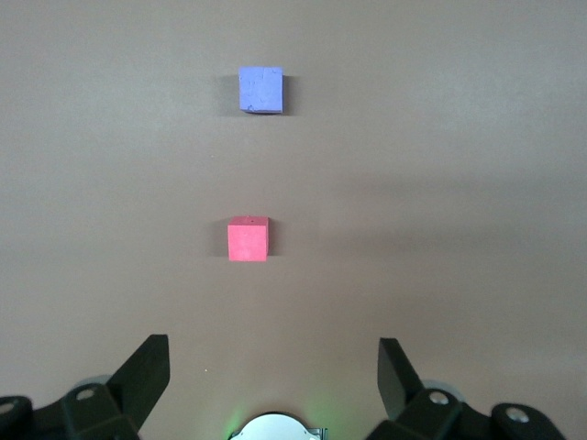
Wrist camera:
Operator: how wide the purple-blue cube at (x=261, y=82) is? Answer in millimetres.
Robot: Maybe 60 millimetres.
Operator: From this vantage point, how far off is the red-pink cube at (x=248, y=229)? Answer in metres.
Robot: Maybe 0.556 metres.
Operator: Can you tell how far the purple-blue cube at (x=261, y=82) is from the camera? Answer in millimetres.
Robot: Looks like 505 millimetres.
